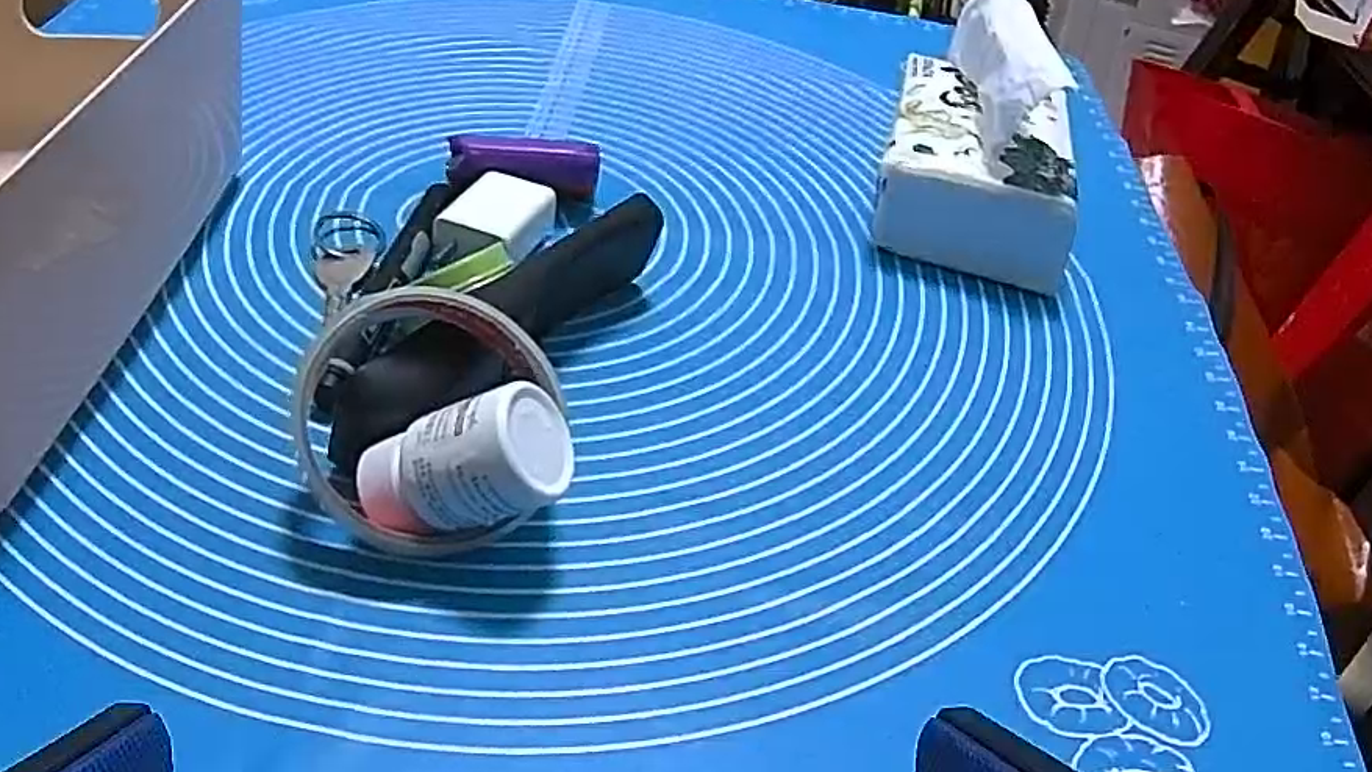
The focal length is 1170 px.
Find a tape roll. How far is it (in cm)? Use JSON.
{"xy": [319, 432], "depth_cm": 38.2}
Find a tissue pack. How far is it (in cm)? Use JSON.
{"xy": [983, 174], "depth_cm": 48.6}
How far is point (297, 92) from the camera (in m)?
0.609
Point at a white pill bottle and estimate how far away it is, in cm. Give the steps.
Pixel: (471, 466)
Endpoints: (365, 517), (566, 426)
Apparent span = √((566 - 365)² + (517 - 426)²) = 221 px
Physical span ≈ 6.9 cm
Distance = focal length · physical span / apparent span = 1170 · 6.9 / 221 = 36.5 cm
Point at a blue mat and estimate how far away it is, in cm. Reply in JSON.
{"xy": [803, 604], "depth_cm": 37.1}
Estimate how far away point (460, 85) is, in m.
0.626
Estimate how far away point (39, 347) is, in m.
0.360
